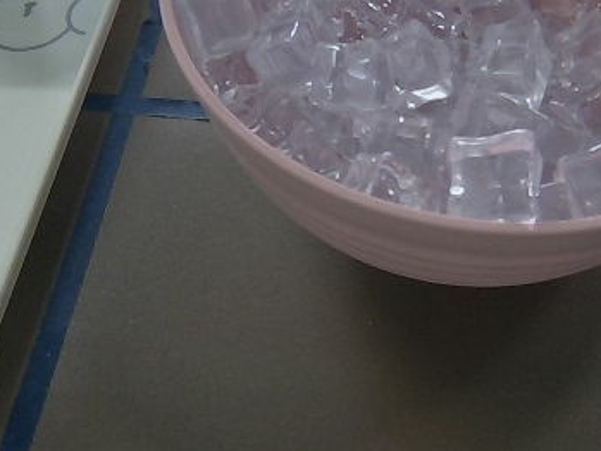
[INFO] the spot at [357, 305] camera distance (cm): 29.0
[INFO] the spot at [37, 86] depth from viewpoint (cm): 35.2
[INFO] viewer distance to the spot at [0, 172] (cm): 32.8
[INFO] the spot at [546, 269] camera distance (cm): 22.1
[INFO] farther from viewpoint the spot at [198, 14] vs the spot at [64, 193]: spot at [64, 193]
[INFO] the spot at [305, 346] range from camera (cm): 28.3
